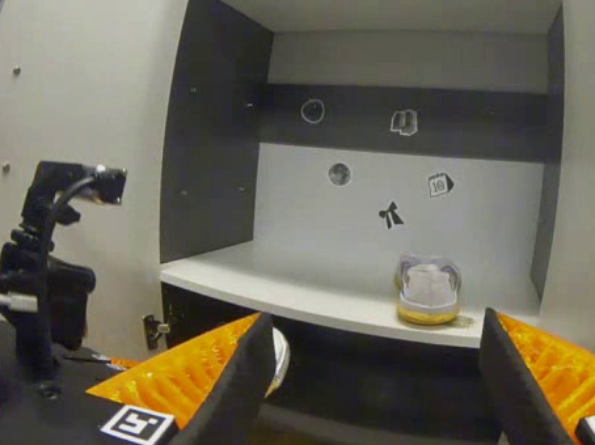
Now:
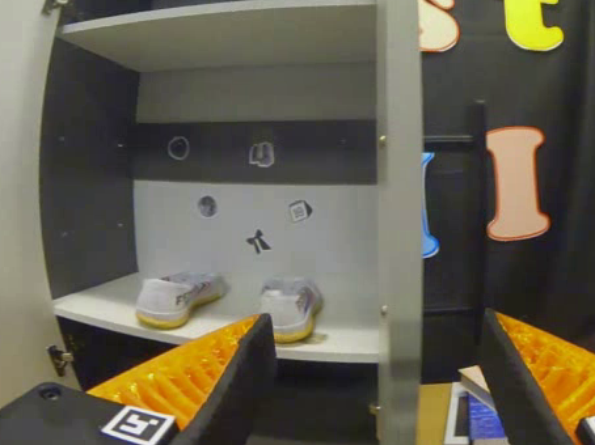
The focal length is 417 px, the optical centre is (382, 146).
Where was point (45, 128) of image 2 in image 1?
[173, 78]
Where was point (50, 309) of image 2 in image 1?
[156, 274]
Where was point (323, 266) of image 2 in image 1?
[461, 244]
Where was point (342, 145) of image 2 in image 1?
[491, 118]
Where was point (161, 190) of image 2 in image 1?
[290, 154]
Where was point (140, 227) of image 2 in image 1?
[263, 192]
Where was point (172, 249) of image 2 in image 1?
[295, 218]
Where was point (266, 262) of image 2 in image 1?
[398, 237]
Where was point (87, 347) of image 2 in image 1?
[186, 318]
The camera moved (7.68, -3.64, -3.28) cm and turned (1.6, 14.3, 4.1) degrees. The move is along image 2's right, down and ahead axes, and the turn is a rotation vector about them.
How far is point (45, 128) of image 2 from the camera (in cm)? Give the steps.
In image 1: (173, 78)
Lens distortion: too large to triangulate
Estimated depth: about 44.0 cm
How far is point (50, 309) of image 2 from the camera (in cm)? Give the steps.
In image 1: (156, 274)
Lens distortion: too large to triangulate
Estimated depth: about 39.8 cm
